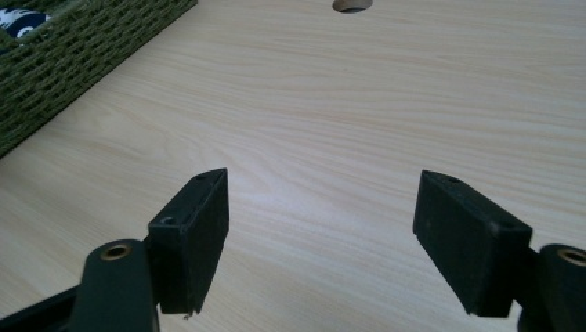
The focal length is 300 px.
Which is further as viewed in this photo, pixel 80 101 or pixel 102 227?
pixel 80 101

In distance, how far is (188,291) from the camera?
68mm

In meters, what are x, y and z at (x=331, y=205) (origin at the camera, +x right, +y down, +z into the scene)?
(0.027, 0.028, 0.211)

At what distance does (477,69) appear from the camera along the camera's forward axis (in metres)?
0.267

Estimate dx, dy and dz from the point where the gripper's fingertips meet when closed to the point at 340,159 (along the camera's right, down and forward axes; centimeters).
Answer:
(2.8, -1.1, 12.1)

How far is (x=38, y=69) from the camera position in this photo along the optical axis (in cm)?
30.5

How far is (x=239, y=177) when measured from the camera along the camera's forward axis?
0.239m

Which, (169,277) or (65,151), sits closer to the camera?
(169,277)

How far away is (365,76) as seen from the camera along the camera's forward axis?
286 mm

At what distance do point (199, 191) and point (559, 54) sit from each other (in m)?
0.332

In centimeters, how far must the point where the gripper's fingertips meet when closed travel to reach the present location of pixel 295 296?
9.8

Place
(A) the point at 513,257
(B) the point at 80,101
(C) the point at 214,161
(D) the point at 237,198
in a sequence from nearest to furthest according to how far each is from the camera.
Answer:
(A) the point at 513,257
(D) the point at 237,198
(C) the point at 214,161
(B) the point at 80,101

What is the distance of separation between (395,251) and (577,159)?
0.460ft

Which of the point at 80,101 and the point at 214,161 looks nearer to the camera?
the point at 214,161

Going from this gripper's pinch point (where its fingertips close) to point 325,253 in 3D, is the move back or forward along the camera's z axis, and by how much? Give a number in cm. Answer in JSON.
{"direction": "forward", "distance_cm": 7.9}

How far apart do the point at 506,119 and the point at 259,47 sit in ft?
0.837

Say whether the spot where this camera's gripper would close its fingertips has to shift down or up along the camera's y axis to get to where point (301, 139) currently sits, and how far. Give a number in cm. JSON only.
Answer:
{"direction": "up", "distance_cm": 2.9}

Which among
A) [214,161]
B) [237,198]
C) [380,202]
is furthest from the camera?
[214,161]

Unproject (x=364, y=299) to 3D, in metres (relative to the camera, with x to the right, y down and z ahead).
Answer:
(0.041, 0.077, 0.172)

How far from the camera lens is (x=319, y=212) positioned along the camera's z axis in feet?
0.686

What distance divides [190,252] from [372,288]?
13.8 centimetres

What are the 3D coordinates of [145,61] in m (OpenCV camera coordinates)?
(-0.182, -0.129, 0.370)

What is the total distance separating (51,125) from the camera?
32.3 cm

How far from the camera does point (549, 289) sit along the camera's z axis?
5.6 centimetres

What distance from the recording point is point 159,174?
0.255m

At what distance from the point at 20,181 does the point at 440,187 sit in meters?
0.354

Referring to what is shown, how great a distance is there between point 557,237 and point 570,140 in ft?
0.264
